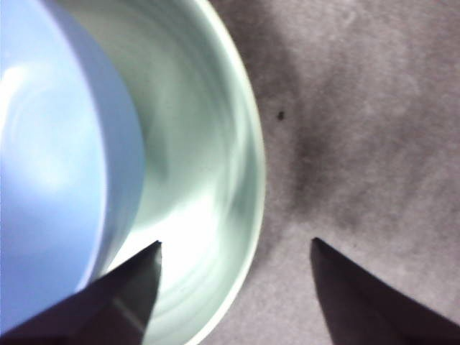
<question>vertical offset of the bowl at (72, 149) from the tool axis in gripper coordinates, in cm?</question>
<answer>2.7 up</answer>
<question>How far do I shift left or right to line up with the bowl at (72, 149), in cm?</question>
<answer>7.7 left</answer>
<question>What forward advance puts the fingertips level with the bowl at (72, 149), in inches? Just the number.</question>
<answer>1.7</answer>
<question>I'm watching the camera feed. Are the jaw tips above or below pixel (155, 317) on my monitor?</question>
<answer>above</answer>
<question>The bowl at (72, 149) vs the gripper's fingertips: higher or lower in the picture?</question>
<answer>higher</answer>
